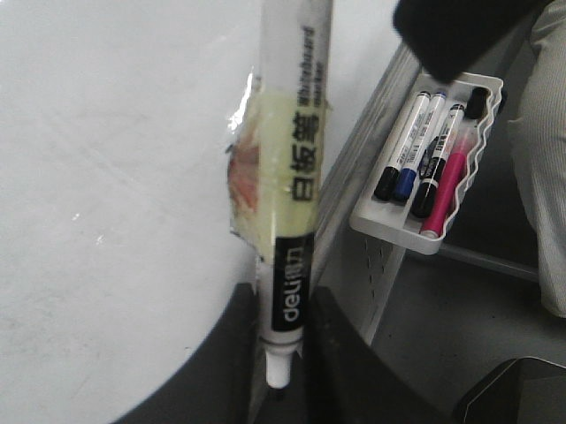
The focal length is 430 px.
Guess how far the white marker seen at [292, 203] is from the lens. I need it in cm. Roughly is fine. 9 cm, roughly.
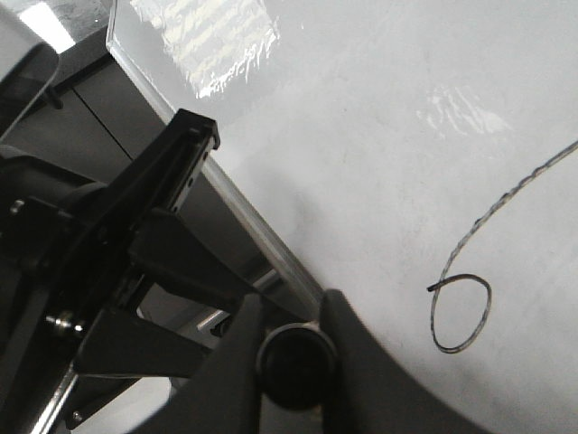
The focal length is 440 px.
Guess how far the round black cap seen at [296, 367] is from the lens. I need it in cm. Roughly is fine. 9 cm, roughly.
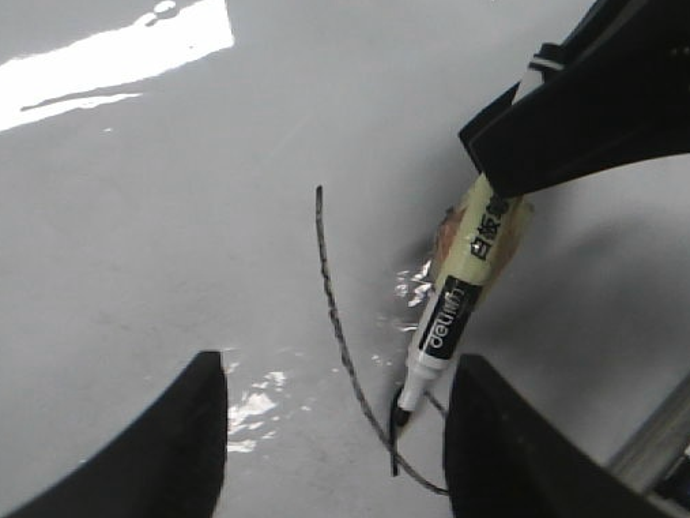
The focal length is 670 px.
Guess how far the surface at [125, 25] is from the lens. I need it in cm. Roughly is fine. 23 cm, roughly.
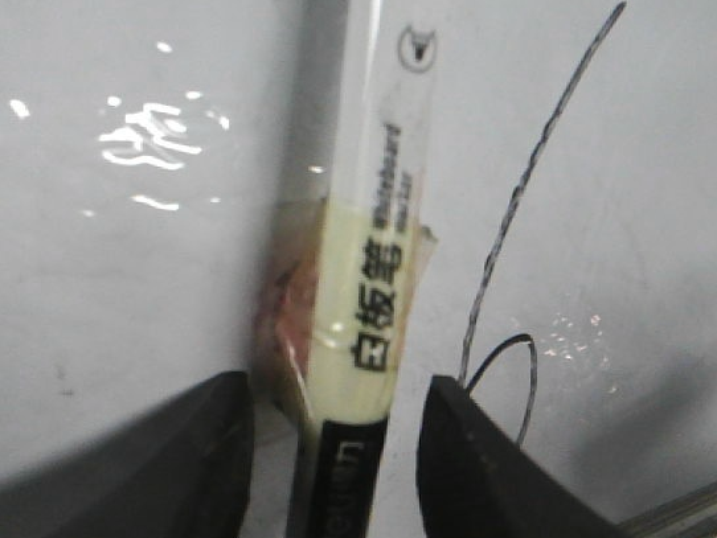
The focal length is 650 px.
Guess how far the whiteboard marker seen at [372, 288] is from the lens. I need it in cm. Roughly is fine. 10 cm, roughly.
